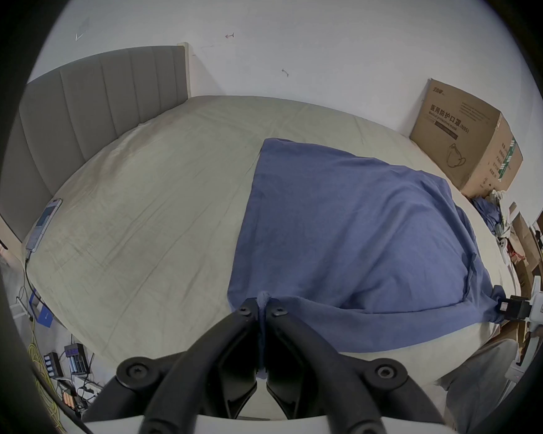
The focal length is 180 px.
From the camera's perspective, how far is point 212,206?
0.816ft

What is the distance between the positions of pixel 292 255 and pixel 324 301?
0.066 meters

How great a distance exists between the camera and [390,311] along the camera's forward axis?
0.158 meters

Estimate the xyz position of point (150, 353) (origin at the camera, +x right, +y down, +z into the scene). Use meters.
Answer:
(-0.116, 0.132, 0.107)

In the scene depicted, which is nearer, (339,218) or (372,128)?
(339,218)

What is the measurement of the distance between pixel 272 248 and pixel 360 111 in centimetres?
114.5

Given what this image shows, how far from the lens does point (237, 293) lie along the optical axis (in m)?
0.166

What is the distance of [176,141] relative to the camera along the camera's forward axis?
0.394m

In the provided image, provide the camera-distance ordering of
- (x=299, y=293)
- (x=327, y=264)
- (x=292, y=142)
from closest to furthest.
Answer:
(x=299, y=293) < (x=327, y=264) < (x=292, y=142)

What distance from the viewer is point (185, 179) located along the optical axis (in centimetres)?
28.6

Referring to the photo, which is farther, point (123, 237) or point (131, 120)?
point (131, 120)

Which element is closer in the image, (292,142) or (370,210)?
(370,210)

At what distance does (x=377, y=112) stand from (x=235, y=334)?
51.42 inches

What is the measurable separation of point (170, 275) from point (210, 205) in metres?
0.118

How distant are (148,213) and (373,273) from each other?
0.329 metres

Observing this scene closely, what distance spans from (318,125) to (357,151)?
20.0cm

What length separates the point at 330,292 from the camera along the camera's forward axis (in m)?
0.177

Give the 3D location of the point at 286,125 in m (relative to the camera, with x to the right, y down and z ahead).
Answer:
(0.051, -0.299, 0.526)

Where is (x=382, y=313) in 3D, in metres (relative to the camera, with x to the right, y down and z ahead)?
(0.130, 0.109, 0.157)

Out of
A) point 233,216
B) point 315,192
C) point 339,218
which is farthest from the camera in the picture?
point 315,192

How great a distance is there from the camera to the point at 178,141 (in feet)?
1.286

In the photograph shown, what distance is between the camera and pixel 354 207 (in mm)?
283

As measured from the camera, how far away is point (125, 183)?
0.268 meters
